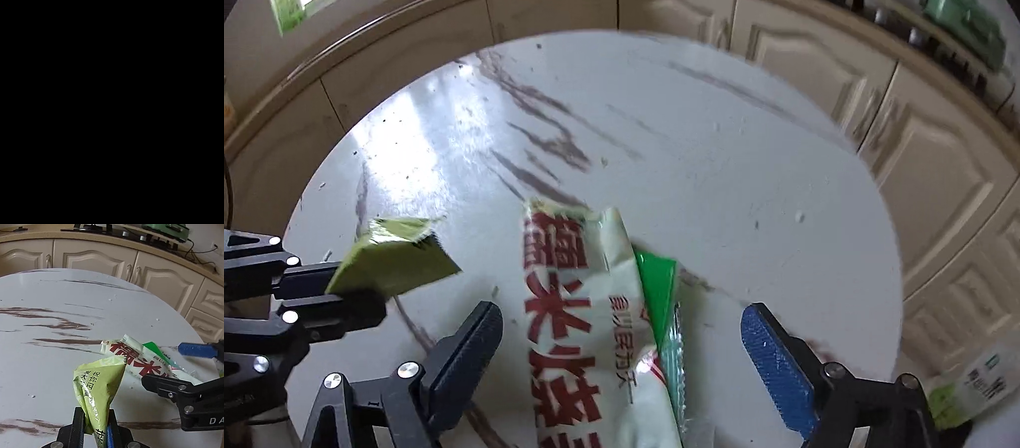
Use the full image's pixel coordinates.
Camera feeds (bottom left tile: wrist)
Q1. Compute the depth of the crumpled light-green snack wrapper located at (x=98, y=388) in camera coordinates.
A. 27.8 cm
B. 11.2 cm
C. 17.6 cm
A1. B. 11.2 cm

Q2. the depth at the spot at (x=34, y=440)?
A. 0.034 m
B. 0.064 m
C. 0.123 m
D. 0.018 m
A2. C. 0.123 m

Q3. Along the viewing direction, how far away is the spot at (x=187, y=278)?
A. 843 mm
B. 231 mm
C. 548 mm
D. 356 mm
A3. A. 843 mm

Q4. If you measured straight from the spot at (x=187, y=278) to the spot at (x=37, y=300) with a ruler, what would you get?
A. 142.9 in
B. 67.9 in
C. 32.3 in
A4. C. 32.3 in

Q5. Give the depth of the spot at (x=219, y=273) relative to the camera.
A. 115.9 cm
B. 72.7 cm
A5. A. 115.9 cm

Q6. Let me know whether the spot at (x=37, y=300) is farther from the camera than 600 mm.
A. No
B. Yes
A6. A. No

